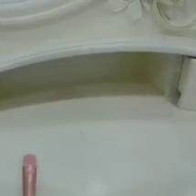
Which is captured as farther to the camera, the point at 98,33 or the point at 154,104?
the point at 98,33

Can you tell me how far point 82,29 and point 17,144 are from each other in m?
0.243

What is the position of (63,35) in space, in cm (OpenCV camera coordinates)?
(-5.7, -12.4, 27.7)

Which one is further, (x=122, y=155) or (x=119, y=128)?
(x=119, y=128)

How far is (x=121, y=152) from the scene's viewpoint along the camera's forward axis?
153mm

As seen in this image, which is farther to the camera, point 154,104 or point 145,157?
point 154,104

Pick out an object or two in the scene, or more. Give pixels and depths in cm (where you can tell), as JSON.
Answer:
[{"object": "dressing table", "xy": [148, 161], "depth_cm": 14.5}, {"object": "pink tube", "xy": [29, 189]}]

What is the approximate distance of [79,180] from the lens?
0.115 meters

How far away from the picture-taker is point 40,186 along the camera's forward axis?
0.104m

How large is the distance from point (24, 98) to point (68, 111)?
11.5cm

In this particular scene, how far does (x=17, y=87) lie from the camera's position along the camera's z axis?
29.1cm

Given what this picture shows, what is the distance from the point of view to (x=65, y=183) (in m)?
0.111

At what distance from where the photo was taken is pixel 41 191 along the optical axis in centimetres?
10.0

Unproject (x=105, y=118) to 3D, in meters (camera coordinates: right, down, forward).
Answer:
(0.011, 0.028, 0.207)

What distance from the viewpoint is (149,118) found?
0.213 m

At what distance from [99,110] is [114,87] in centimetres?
8.9

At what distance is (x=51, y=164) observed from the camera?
128 millimetres

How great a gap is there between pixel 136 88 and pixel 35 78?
20.6 cm
